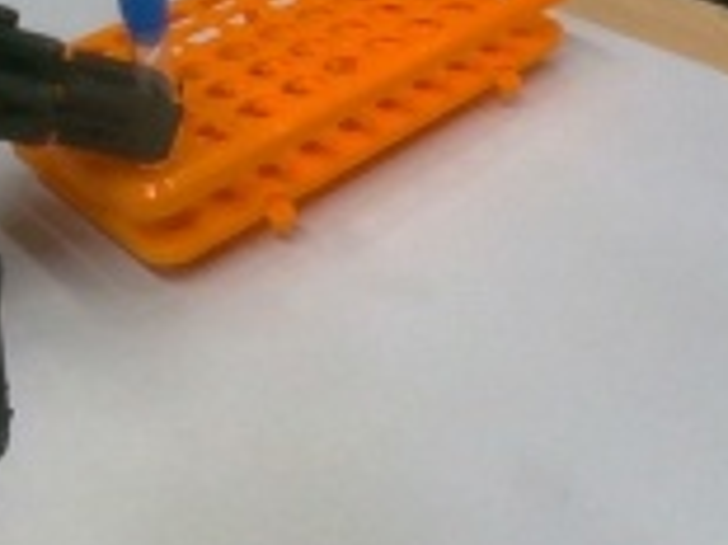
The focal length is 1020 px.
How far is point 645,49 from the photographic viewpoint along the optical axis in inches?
19.75

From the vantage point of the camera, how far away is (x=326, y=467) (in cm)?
32.1

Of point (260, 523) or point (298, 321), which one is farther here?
point (298, 321)

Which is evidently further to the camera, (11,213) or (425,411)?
(11,213)

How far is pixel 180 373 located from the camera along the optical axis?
13.98 inches

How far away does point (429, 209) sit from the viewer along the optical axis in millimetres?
415

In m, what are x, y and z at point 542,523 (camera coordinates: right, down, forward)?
(0.052, 0.072, 0.300)

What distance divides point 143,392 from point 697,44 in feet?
1.170

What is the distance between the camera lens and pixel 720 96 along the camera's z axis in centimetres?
46.3

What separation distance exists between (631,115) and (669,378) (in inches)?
6.32

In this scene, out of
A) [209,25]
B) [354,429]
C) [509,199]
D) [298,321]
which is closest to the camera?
[354,429]

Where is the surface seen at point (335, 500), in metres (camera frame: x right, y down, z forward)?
(-0.008, 0.067, 0.310)

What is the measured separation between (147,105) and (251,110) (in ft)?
0.204

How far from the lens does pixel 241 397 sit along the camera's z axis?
1.130ft

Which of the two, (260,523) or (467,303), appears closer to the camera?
(260,523)

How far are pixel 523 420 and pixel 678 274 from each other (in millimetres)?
92

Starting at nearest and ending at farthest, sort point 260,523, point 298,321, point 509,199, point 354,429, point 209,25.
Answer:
point 260,523 → point 354,429 → point 298,321 → point 509,199 → point 209,25

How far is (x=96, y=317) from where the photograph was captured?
0.380 metres

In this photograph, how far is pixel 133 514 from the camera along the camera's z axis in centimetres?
31.2

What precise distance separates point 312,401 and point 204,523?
0.055 meters

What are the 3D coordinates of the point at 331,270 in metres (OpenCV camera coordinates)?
(-0.012, -0.001, 0.391)

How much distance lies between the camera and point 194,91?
0.406m

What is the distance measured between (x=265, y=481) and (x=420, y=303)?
9.2 cm
